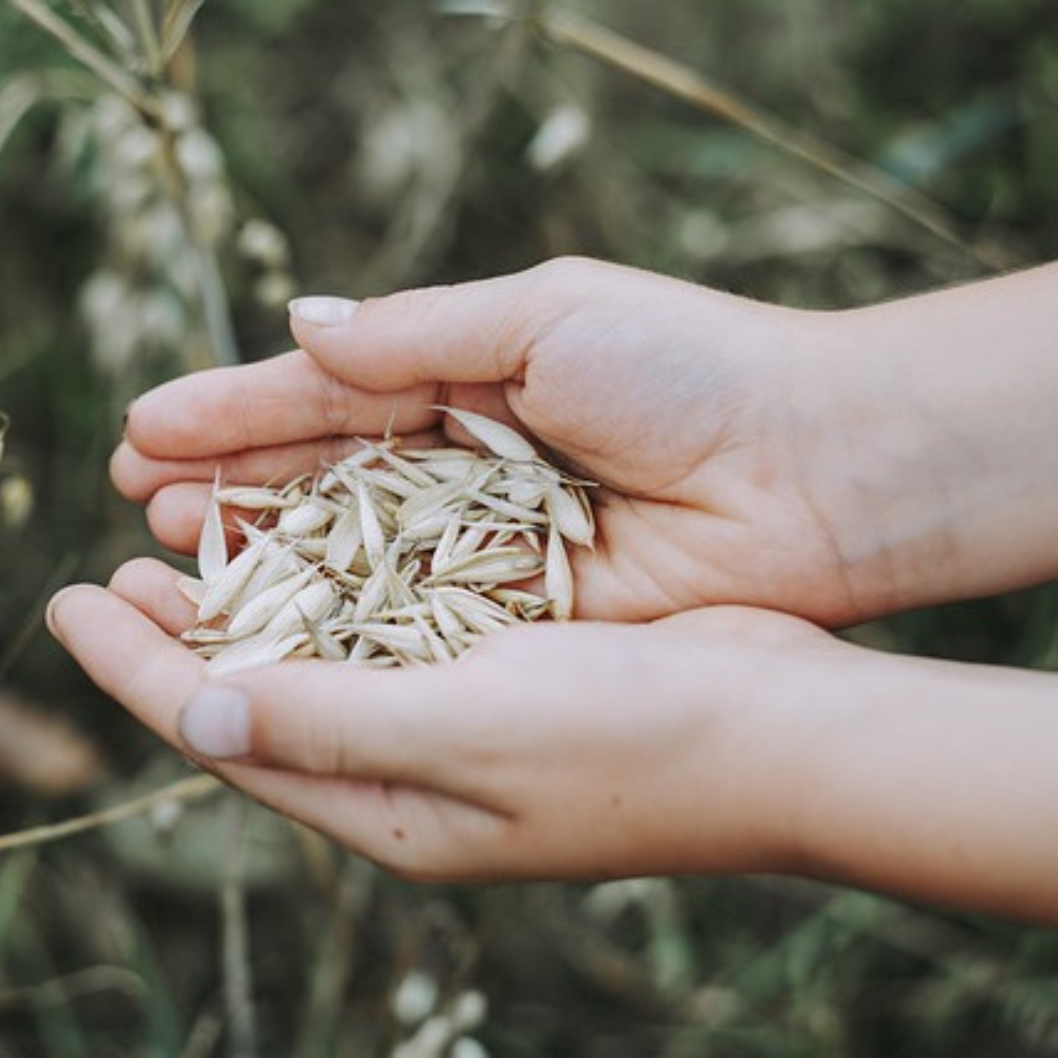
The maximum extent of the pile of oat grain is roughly 10 cm.
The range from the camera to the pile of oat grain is 51 cm.
